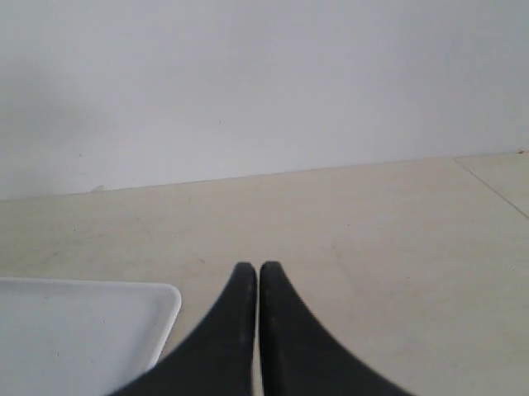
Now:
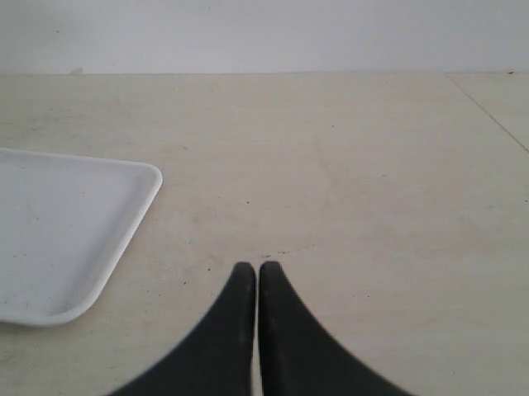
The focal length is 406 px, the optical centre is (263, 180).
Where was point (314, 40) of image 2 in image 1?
[320, 140]
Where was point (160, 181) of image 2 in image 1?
[180, 302]
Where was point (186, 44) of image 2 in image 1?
[199, 155]
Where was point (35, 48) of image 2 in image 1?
[59, 171]
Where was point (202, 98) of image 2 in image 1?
[217, 205]
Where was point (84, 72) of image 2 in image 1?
[104, 188]
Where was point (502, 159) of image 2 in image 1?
[528, 249]
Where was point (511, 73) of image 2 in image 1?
[521, 152]
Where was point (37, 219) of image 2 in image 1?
[57, 356]
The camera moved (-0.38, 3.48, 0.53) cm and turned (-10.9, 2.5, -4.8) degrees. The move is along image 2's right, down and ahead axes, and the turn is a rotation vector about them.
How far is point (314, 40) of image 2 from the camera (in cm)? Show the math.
In image 1: (320, 140)
Lens distortion: small
With the camera's turn undone = (320, 140) rotated by (10.9, -2.5, 4.8) degrees = (310, 64)
Disparity in y = 64 - 40 = 24 px
Pixels from centre = 64 - 180 = -116 px
Depth = (focal length * move down - pixels from centre * move ahead) / disparity = (406 * 3.48 - (-116) * 0.53) / 24 = (1412.88 - (-61.48)) / 24 = 1474.36 / 24 = 61.4 cm
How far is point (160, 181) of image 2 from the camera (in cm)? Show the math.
In image 1: (180, 302)
Lens distortion: small
With the camera's turn undone = (180, 302) rotated by (10.9, -2.5, 4.8) degrees = (158, 214)
Disparity in y = 214 - 181 = 33 px
Pixels from centre = 214 - 180 = 34 px
Depth = (focal length * move down - pixels from centre * move ahead) / disparity = (406 * 3.48 - 34 * 0.53) / 33 = (1412.88 - 18.02) / 33 = 1394.86 / 33 = 42.3 cm
